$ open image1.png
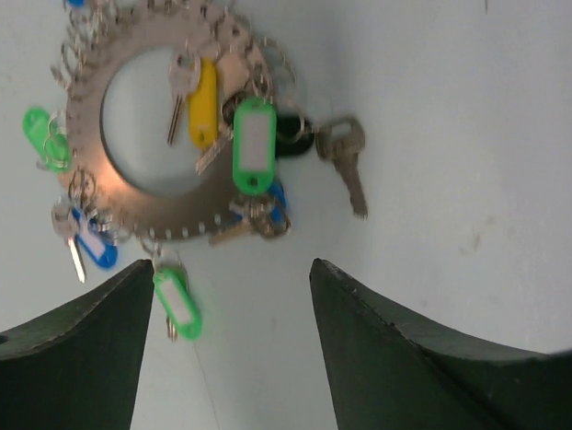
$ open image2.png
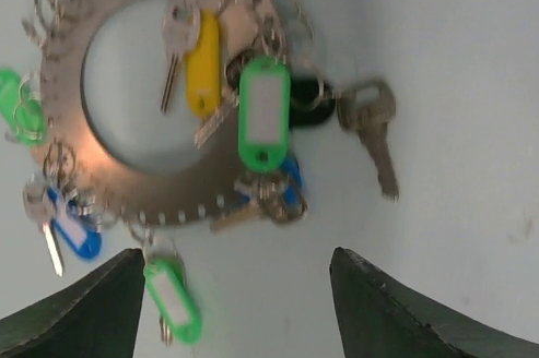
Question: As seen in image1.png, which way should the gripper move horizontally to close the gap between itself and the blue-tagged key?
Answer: left

